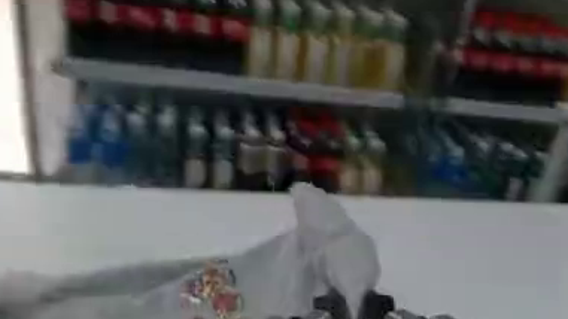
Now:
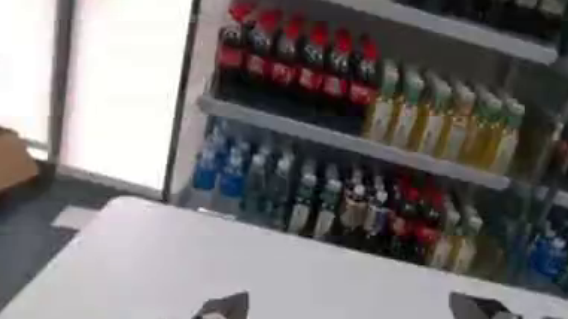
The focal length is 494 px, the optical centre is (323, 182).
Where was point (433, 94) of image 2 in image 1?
[311, 19]
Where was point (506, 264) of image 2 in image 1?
[411, 179]
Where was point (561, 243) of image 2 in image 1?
[459, 150]
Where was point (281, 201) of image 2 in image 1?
[171, 160]
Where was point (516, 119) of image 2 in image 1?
[400, 34]
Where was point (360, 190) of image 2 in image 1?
[253, 133]
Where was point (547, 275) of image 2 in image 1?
[451, 181]
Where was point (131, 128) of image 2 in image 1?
out of view
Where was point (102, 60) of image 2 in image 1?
out of view
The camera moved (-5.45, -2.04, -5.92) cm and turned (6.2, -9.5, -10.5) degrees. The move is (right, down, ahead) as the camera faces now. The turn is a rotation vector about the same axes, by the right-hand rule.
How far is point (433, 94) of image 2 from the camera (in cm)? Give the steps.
In image 1: (311, 19)
Lens distortion: small
Corrected for the turn = (311, 19) rotated by (-6.2, 9.5, 10.5) degrees = (417, 82)
Disparity in x = 417 - 433 = -16 px
Pixels from centre = 417 - 323 = 94 px
Depth = (focal length × move right - pixels from centre × move ahead) / disparity = (494 × (-5.45) - 94 × (-5.92)) / (-16) = (-2692.3 - (-556.48)) / (-16) = -2135.82 / (-16) = 133.5 cm
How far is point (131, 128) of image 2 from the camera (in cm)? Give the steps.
In image 1: out of view, so can't triangulate
Depth by eye ≈ 199.8 cm
